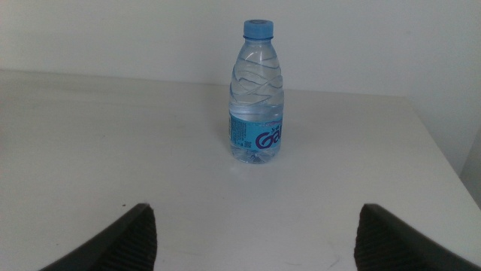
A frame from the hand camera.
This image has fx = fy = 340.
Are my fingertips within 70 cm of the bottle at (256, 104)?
yes

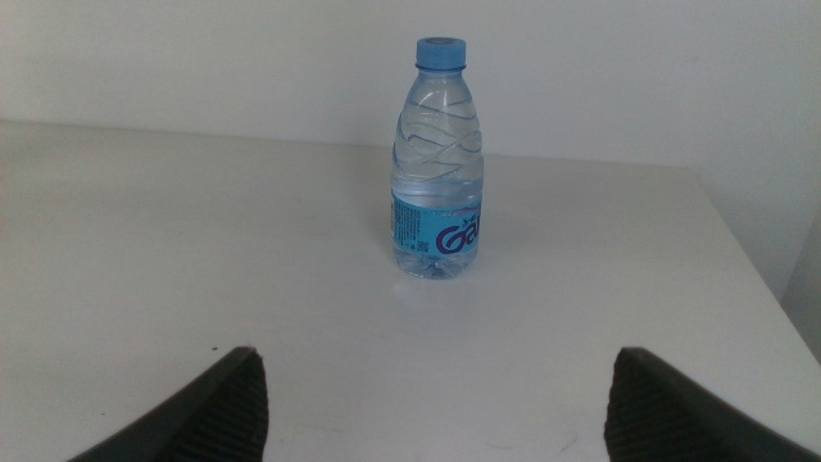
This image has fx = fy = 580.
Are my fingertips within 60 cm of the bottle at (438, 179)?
yes

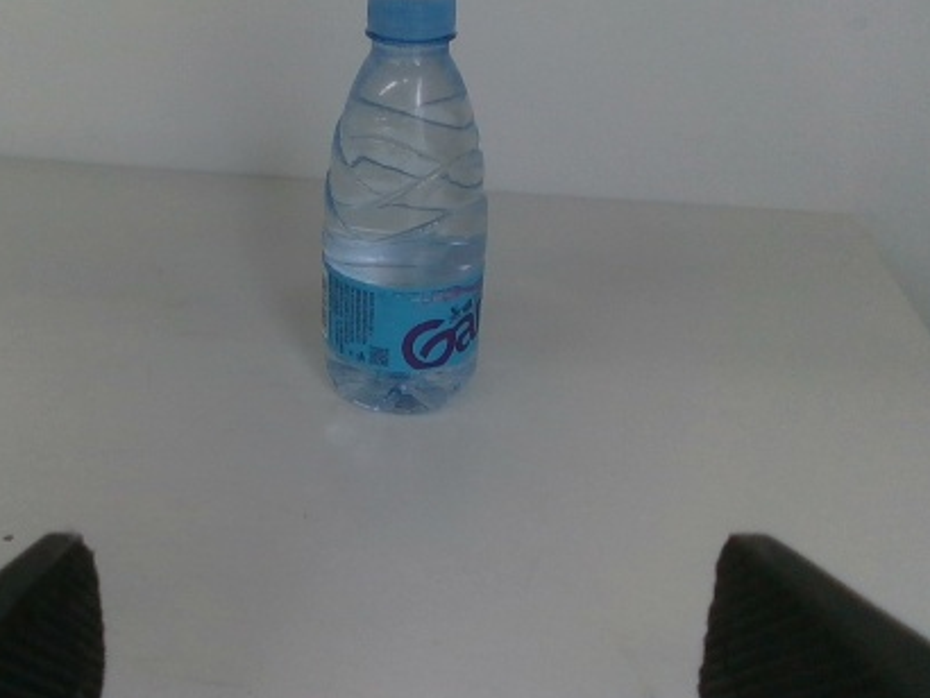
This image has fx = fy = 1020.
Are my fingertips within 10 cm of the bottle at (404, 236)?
no

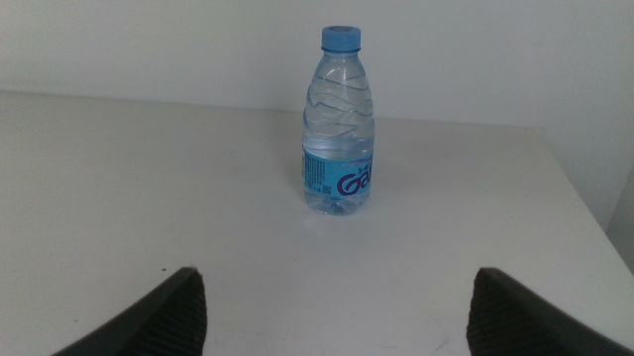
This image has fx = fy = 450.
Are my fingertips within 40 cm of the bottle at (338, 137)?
yes

